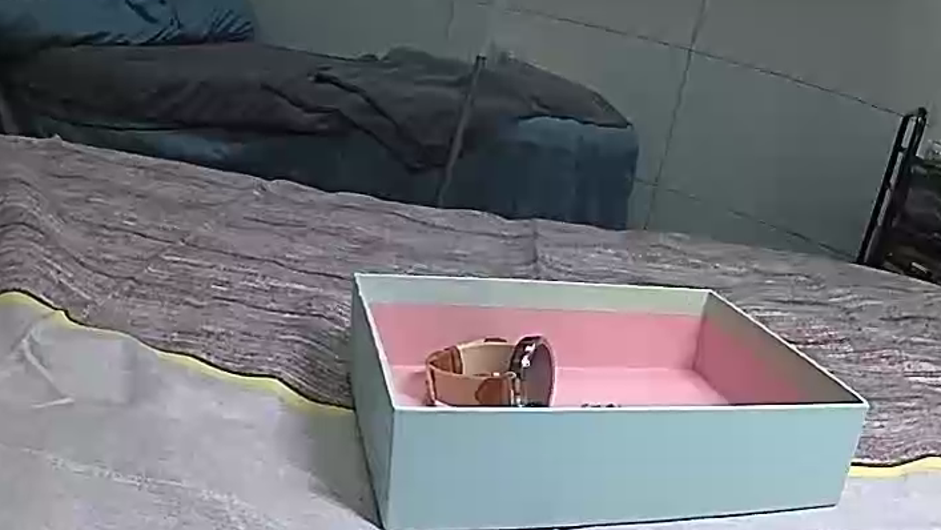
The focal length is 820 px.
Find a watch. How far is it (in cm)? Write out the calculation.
Pixel: (451, 381)
Edges: (428, 376), (554, 370)
Apparent size = √((554 - 428)² + (376 - 370)²) = 126 px
True size ≈ 5.7 cm
Depth = focal length · true size / apparent size = 820 · 5.7 / 126 = 37.1 cm
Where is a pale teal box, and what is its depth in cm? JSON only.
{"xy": [570, 465], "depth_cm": 28.5}
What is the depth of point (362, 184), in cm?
115.5
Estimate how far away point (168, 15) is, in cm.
175.6
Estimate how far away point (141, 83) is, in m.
1.358
